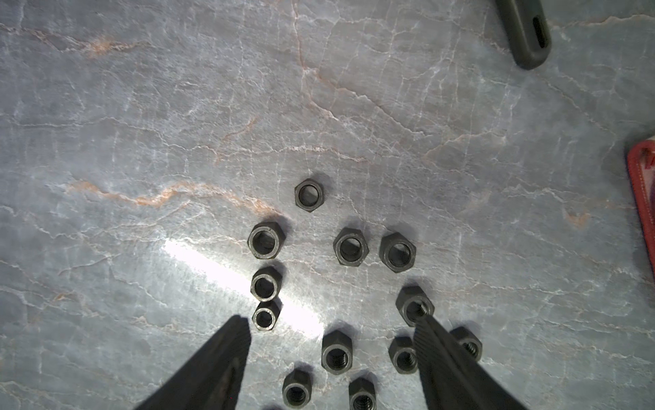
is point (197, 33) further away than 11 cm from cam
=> Yes
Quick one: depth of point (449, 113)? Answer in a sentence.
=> It's roughly 16.8 cm from the lens.
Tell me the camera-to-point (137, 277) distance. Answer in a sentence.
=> That's 18.1 cm.
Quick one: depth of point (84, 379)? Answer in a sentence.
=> Its depth is about 18.9 cm.
